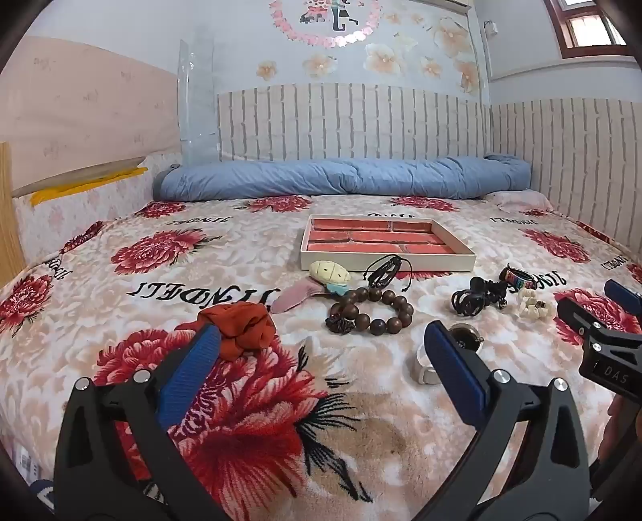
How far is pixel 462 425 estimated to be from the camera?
14.2 centimetres

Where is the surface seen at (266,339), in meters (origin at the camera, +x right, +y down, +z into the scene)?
(-0.053, 0.082, 0.229)

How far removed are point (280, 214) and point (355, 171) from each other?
466 millimetres

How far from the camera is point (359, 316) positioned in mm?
283

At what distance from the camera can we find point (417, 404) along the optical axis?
0.173 m

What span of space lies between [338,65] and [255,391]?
1.600m

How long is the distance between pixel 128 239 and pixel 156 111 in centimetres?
83.2

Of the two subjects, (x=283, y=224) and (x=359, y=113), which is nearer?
(x=283, y=224)

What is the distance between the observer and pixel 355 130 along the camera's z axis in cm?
133.7

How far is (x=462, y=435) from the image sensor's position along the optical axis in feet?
0.438

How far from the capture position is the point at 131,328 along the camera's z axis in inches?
10.06

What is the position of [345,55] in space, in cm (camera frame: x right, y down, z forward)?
(15.0, -120.6, 113.6)

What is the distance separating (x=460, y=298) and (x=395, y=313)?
0.364 ft

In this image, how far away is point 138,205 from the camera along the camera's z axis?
36.12 inches

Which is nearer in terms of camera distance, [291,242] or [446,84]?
[291,242]

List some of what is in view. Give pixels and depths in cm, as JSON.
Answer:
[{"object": "rolled blue quilt", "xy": [341, 176], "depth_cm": 103.8}, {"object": "plush blanket", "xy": [120, 249], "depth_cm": 53.0}]

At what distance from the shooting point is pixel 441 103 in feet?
4.071

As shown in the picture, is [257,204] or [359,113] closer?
[257,204]
